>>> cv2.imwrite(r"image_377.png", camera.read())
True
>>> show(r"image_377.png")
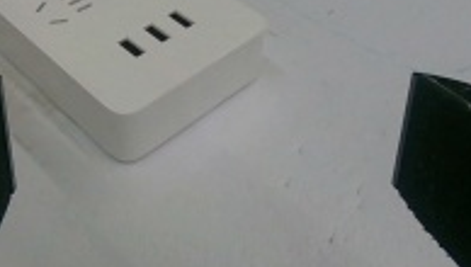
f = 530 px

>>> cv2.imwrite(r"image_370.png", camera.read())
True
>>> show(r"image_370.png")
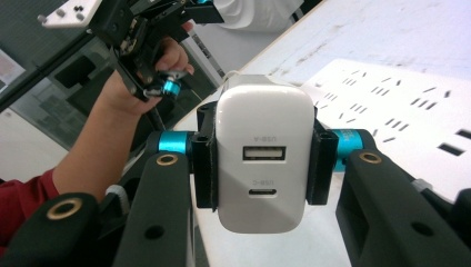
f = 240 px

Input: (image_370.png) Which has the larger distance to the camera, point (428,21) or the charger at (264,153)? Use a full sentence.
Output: Seen from the camera, of point (428,21) and the charger at (264,153) the further one is point (428,21).
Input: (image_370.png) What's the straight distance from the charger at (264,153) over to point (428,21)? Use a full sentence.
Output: Between the charger at (264,153) and point (428,21), the distance is 345 millimeters.
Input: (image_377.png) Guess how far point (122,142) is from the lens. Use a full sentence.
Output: The z-distance from the camera to point (122,142) is 201 millimeters.
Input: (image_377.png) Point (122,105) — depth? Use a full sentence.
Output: The distance between the lens and point (122,105) is 192 millimeters.
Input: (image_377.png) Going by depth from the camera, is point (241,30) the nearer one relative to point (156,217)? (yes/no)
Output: no
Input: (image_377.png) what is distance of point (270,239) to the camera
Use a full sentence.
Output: Point (270,239) has a depth from the camera of 198 millimeters.
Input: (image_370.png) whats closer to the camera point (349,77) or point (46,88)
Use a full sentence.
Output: Of point (349,77) and point (46,88), nearest the camera position is point (349,77).
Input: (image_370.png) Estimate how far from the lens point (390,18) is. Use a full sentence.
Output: Judging by eye, point (390,18) is 358 millimeters from the camera.
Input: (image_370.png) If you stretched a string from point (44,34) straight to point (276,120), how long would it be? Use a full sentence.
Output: The actual distance between point (44,34) and point (276,120) is close to 1903 millimeters.
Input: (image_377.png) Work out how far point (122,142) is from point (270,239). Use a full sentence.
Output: Measured in 3D, the distance from point (122,142) to point (270,239) is 67 millimeters.
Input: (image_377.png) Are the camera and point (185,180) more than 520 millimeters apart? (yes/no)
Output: no
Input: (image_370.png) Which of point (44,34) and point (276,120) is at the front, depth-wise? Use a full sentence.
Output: Comparing how far point (44,34) and point (276,120) are from the camera, the nearer is point (276,120).
